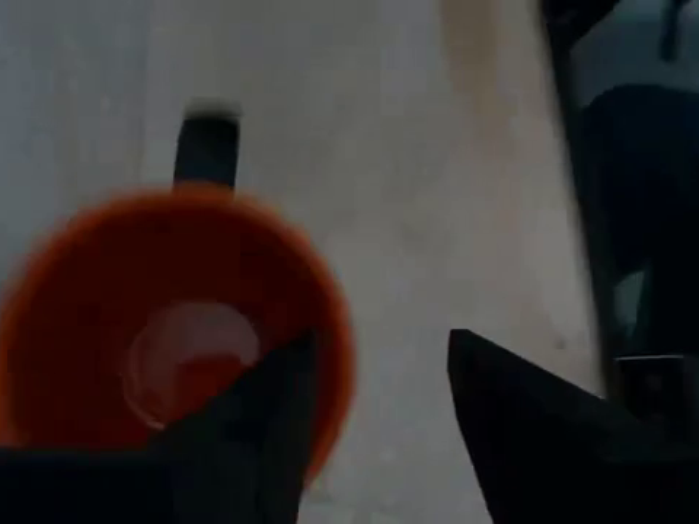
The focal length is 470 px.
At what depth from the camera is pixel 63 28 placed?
23.8 centimetres

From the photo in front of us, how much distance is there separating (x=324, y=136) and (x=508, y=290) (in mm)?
137

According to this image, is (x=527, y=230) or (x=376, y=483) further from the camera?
(x=527, y=230)

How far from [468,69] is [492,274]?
0.444 ft

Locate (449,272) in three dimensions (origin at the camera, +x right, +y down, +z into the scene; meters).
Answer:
(0.055, 0.006, 0.264)

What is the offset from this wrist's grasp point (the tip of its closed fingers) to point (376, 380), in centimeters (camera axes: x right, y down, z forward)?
(0.6, 4.0, 12.9)

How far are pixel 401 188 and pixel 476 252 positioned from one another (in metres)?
0.057

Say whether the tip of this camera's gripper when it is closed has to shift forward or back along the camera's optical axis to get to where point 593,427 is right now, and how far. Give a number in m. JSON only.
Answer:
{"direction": "back", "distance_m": 0.048}

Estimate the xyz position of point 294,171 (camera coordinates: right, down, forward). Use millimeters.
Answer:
(-30, -49, 256)

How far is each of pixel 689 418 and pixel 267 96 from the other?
270mm

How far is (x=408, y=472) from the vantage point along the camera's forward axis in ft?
0.758

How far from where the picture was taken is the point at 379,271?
25.3 cm

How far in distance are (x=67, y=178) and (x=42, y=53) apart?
0.069 m

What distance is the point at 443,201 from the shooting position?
0.275 meters

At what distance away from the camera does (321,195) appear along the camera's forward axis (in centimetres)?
25.6

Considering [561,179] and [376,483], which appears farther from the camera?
[561,179]

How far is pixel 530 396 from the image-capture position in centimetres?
7.1

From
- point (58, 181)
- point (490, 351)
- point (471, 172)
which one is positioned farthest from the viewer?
point (471, 172)

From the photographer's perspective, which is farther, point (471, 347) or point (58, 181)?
point (58, 181)

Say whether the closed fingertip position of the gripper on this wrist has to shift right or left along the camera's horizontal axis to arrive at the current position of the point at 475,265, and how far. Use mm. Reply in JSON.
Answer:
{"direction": "right", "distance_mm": 64}

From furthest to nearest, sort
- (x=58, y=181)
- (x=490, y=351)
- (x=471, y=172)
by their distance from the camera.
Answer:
(x=471, y=172)
(x=58, y=181)
(x=490, y=351)

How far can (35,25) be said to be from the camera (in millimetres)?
235

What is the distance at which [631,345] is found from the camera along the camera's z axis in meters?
0.260

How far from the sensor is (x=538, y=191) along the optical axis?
29.5 cm

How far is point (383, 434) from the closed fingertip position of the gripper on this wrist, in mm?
139

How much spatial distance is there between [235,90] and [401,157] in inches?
3.95

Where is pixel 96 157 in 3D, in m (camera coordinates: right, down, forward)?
(-0.125, -0.051, 0.228)
